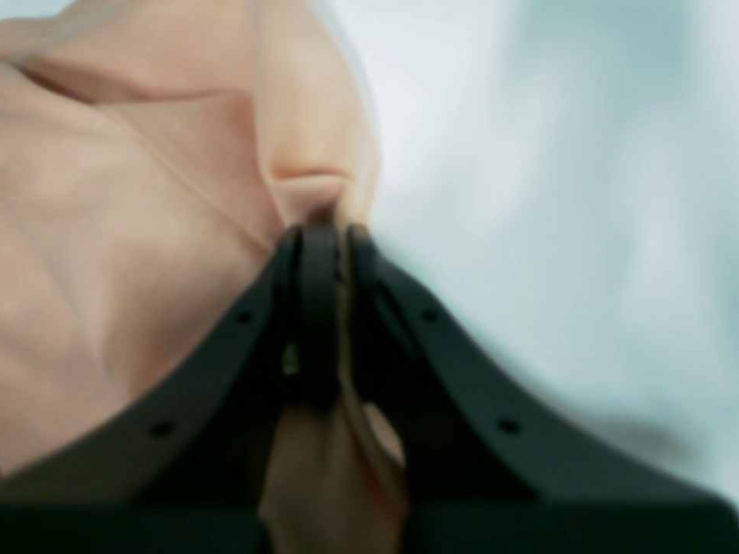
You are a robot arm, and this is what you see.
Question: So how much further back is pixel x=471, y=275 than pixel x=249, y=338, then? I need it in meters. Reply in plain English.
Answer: Looks like 0.046 meters.

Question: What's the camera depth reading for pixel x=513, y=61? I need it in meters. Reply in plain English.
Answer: 0.125 meters from the camera.

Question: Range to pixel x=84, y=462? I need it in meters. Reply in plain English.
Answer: 0.049 meters from the camera.

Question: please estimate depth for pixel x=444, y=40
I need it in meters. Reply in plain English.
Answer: The depth is 0.130 meters.

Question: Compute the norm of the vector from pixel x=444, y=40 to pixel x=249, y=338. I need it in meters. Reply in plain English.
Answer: It's about 0.108 meters.

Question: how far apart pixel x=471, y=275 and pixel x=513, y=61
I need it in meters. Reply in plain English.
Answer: Roughly 0.063 meters.

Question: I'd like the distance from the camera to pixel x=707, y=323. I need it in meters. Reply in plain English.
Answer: It's 0.110 meters away.

